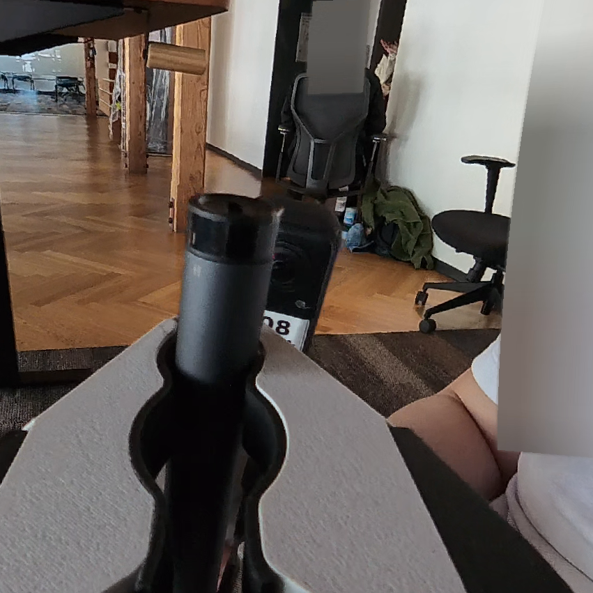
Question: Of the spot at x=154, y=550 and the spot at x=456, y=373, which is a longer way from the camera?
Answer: spot at x=456, y=373

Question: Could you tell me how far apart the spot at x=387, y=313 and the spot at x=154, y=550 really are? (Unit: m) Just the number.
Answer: 2.77

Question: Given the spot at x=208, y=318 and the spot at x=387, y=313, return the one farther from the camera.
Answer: spot at x=387, y=313

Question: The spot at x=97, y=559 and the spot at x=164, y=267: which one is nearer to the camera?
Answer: spot at x=97, y=559

